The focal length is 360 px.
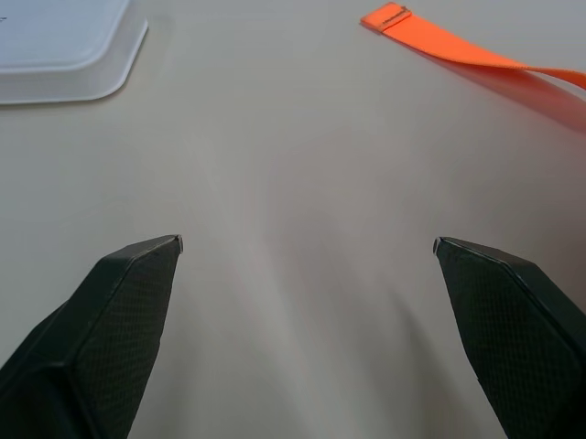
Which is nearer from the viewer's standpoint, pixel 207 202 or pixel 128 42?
pixel 207 202

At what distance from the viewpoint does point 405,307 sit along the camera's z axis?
0.406 ft

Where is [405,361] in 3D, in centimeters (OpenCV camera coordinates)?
(3.7, 4.5, 11.4)

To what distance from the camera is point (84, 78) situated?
0.19 m

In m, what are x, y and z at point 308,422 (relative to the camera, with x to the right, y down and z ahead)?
(0.006, 0.060, 0.107)

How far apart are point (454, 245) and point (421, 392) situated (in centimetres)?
4.9

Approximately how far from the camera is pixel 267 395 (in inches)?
4.36

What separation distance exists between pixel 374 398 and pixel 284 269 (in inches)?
2.07

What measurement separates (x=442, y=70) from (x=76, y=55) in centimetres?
20.5

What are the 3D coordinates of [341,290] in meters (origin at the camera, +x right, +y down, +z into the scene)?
(0.019, 0.025, 0.129)

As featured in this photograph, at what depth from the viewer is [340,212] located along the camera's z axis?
0.15m

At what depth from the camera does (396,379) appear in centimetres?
11.1

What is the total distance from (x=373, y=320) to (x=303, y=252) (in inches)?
1.40

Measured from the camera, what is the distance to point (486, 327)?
75 mm

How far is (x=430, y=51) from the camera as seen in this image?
8.62 inches

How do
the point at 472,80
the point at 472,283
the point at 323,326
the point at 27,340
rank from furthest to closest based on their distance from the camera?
the point at 472,80 > the point at 323,326 > the point at 472,283 > the point at 27,340

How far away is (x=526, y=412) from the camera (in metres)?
0.06

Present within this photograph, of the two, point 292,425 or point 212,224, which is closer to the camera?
point 292,425

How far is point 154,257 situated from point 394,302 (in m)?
0.08

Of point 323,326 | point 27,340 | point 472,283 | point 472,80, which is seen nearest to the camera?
point 27,340

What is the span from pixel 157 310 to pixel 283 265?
6.0 cm

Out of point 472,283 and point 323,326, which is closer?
point 472,283

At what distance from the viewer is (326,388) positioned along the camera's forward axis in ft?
0.37
